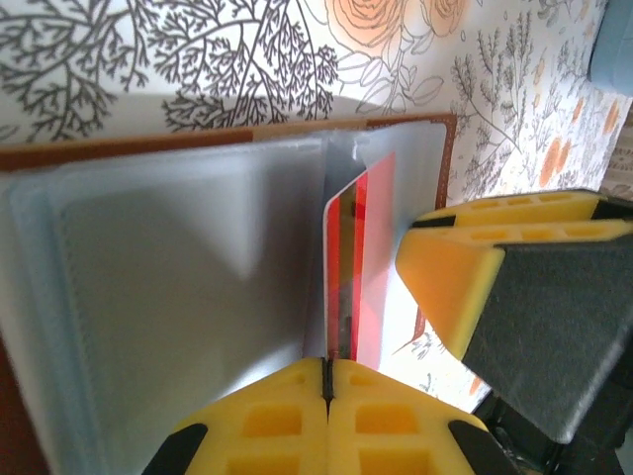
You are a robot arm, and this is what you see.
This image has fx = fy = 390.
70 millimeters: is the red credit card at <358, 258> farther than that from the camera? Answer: yes
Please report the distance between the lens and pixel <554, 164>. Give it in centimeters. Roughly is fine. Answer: 31 centimeters from the camera.
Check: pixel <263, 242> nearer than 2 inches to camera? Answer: no
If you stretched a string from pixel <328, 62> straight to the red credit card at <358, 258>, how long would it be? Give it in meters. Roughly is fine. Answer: Approximately 0.05 meters.
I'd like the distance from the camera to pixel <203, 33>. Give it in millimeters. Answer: That's 72 millimeters.
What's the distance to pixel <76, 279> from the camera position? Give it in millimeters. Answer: 63 millimeters or so.
